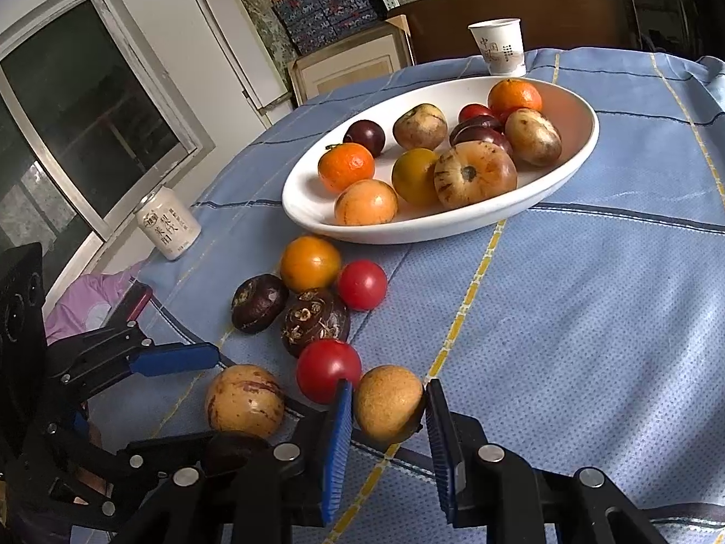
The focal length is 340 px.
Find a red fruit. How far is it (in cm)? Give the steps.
Pixel: (361, 283)
Opposite edges: (336, 285), (387, 285)
Apparent size = 387 − 336 = 51 px
Physical size ≈ 2.7 cm
Distance from the camera = focal length × physical size / apparent size = 340 × 2.7 / 51 = 18.0 cm
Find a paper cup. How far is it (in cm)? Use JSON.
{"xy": [498, 38], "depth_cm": 32.0}
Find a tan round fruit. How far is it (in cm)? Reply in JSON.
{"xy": [243, 399], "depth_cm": 14.7}
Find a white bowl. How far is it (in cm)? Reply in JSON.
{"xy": [307, 201], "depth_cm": 26.0}
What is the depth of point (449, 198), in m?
0.177
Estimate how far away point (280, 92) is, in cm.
138.5
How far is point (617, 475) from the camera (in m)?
0.093
